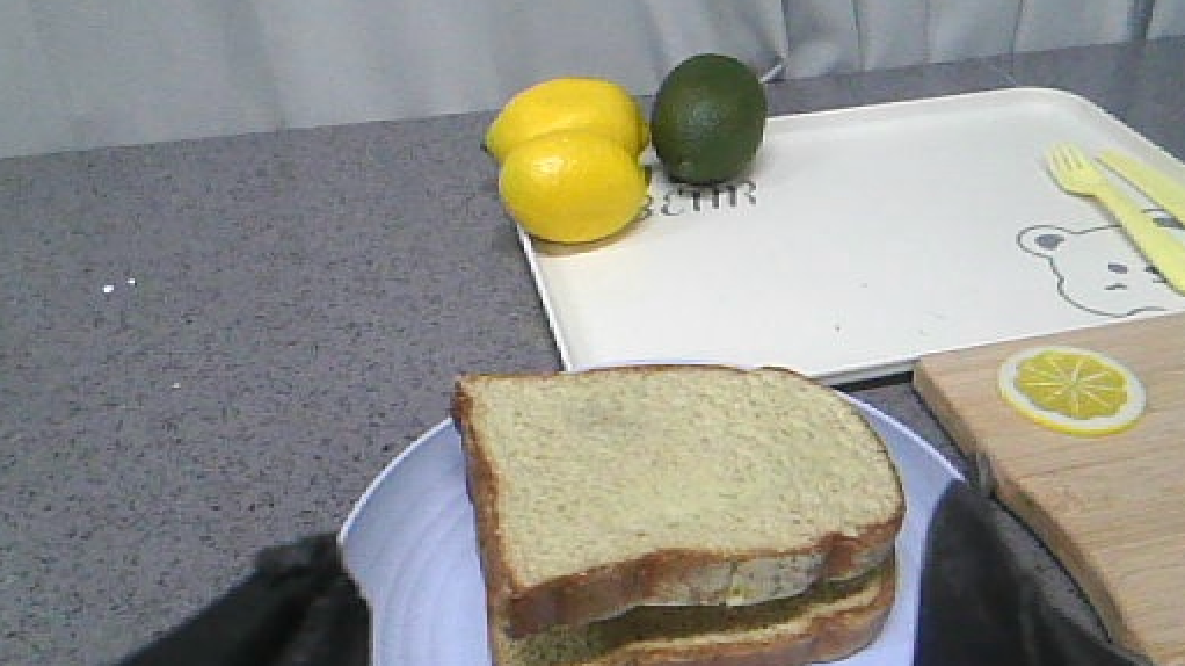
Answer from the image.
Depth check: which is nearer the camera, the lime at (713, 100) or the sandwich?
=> sandwich
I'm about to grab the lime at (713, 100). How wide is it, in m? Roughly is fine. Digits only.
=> 0.06
